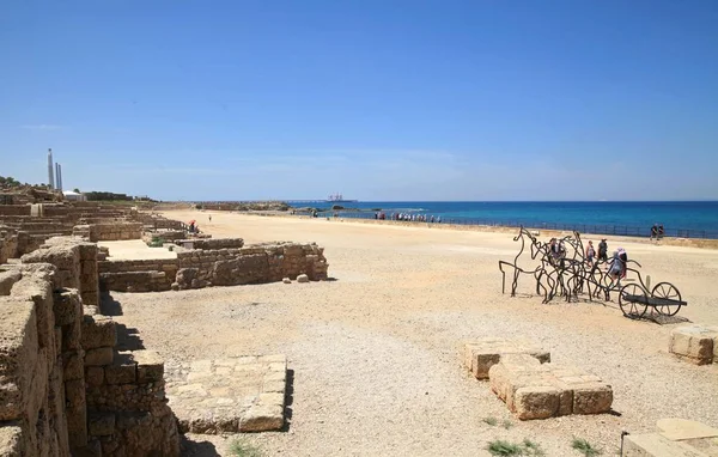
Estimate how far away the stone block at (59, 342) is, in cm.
471.5
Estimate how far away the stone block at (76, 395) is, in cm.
496.9
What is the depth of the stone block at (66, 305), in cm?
483.6
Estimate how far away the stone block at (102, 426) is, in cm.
530.9
